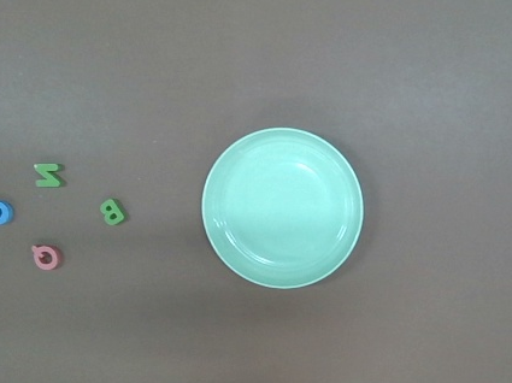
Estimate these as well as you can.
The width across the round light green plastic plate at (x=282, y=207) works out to 196 mm.
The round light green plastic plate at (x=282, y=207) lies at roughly 593 mm from the camera.
